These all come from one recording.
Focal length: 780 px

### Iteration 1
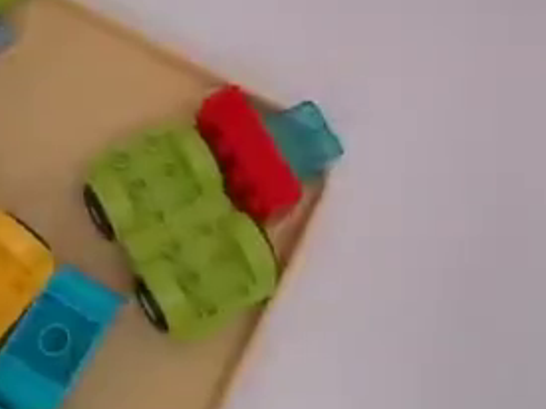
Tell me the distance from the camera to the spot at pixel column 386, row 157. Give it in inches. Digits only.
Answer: 16.4
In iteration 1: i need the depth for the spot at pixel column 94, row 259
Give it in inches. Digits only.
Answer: 14.6

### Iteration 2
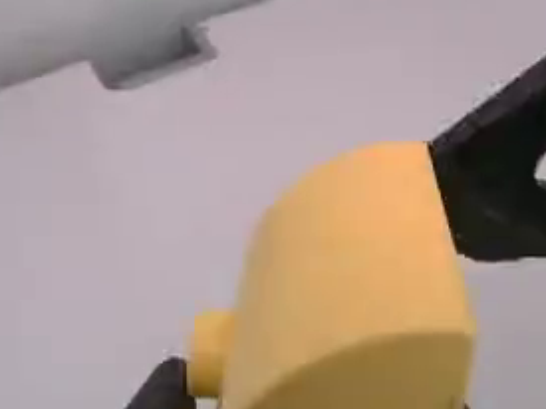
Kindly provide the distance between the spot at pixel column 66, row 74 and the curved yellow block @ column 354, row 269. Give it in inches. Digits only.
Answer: 15.3
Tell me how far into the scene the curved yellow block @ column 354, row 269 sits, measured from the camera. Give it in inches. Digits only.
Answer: 2.8
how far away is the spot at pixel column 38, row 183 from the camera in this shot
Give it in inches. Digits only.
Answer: 15.1
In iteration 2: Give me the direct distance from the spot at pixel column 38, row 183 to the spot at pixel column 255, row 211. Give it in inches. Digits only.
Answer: 4.2
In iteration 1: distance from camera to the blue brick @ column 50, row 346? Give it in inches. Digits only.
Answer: 13.3

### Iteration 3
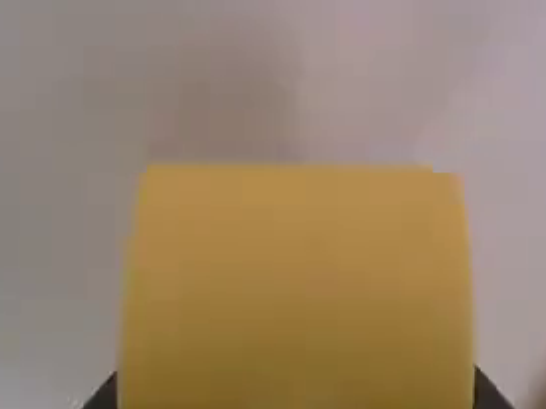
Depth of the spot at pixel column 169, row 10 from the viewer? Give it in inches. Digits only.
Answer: 4.0
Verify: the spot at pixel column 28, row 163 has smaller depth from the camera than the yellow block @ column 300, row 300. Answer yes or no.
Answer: no
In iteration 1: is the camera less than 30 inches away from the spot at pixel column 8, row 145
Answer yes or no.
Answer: yes

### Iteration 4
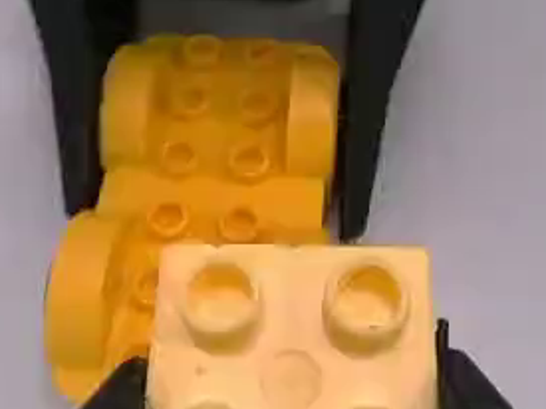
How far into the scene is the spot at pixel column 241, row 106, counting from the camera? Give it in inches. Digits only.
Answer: 7.1

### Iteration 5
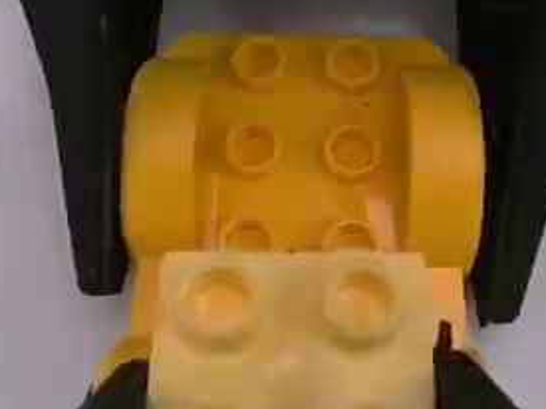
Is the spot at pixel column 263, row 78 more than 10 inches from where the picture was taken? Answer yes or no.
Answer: no
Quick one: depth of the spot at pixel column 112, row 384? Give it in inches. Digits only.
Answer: 3.4
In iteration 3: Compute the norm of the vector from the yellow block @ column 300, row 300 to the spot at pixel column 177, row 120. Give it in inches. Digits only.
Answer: 1.7
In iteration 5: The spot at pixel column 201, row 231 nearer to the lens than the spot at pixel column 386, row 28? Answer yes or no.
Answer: yes

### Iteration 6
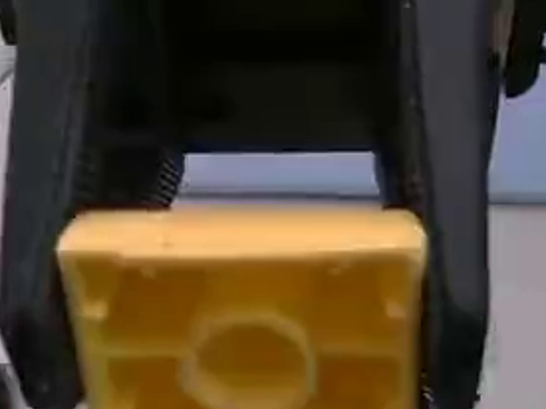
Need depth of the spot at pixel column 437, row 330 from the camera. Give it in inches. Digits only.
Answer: 2.6
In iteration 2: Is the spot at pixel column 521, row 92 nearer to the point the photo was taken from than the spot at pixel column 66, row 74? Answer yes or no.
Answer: yes
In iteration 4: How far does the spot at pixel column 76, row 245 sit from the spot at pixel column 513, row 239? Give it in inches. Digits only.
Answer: 4.2
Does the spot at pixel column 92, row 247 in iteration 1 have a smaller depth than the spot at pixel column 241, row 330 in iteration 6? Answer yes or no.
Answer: no
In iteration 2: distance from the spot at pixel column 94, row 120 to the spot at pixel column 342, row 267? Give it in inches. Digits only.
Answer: 14.0
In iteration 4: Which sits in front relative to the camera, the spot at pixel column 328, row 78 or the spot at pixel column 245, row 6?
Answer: spot at pixel column 328, row 78
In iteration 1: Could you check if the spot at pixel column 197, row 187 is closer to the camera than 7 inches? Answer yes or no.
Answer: no
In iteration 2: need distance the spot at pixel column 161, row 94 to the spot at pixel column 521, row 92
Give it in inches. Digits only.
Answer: 13.3
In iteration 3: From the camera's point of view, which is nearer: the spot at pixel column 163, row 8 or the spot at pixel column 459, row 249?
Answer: spot at pixel column 459, row 249
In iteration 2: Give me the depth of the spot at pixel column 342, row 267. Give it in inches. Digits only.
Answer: 2.8
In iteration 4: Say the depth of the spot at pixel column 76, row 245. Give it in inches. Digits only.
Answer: 6.3
